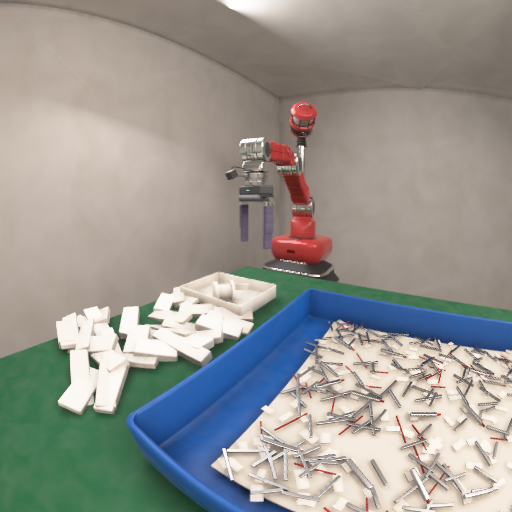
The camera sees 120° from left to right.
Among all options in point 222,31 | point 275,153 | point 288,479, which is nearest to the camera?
point 288,479

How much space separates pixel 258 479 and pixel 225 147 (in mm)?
2346

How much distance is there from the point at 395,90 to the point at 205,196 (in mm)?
2416

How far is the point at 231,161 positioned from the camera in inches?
88.25

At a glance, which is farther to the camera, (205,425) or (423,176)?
(423,176)

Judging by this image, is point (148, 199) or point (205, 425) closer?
point (205, 425)

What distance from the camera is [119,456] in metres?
0.220

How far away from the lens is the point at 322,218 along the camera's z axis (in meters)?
2.849

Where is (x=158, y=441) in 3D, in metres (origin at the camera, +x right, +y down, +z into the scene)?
(-0.133, 0.254, 0.247)

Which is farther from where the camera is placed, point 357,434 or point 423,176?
point 423,176

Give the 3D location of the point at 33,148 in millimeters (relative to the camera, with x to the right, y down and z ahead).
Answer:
(-1208, -584, 837)

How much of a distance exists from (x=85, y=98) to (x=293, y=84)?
2214mm

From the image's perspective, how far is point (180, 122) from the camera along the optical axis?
166.3 centimetres

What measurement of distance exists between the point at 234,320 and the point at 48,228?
47.85 inches

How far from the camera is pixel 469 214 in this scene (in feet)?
6.073

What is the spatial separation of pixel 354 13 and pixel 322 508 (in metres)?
2.183

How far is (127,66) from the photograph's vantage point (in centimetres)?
115.7

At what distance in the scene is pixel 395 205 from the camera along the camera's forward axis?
7.634 ft

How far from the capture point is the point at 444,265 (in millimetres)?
2112

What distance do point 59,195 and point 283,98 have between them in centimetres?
285.5

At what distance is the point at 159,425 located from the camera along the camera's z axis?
0.819ft

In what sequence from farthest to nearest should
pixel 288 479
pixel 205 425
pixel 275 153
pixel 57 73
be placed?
pixel 57 73, pixel 275 153, pixel 205 425, pixel 288 479

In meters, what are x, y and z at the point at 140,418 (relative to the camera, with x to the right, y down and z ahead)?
(-0.139, 0.195, 0.225)
